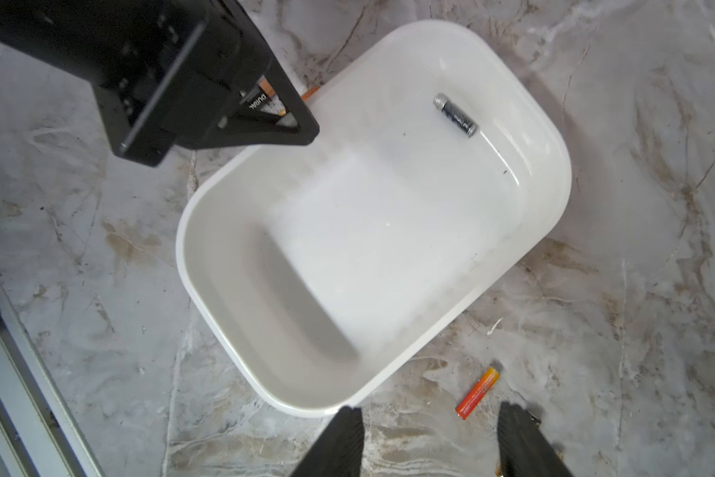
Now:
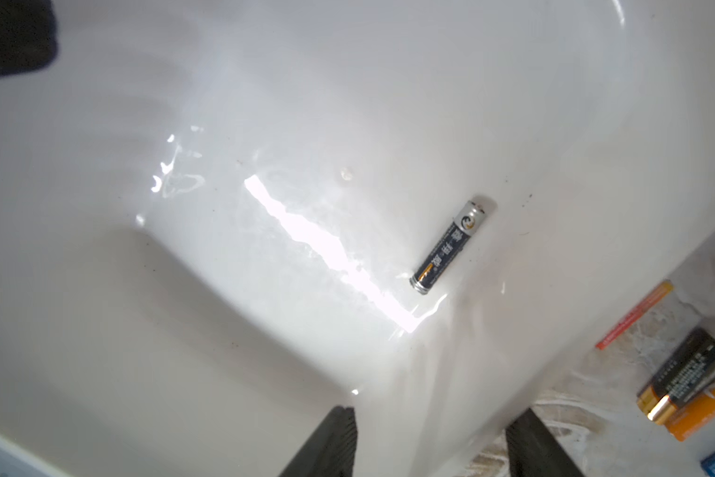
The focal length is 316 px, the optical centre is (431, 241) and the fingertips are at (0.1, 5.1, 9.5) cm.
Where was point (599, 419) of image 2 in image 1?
out of view
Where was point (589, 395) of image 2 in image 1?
[465, 466]
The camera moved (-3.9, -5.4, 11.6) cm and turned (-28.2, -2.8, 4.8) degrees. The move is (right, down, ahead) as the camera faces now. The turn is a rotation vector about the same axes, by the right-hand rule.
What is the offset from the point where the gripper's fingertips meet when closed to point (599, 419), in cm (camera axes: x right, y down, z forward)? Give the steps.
Same point in image 1: out of view, so can't triangulate
Depth: about 17.7 cm
Right of the camera: about 9.4 cm
Down from the camera: about 9.3 cm
From the fingertips = (right, down, depth) - fingertips = (9.4, 9.3, 17.7) - (0.1, 5.1, 9.5) = (9.3, 4.2, 8.2) cm
Is that point where the fingertips would close? no
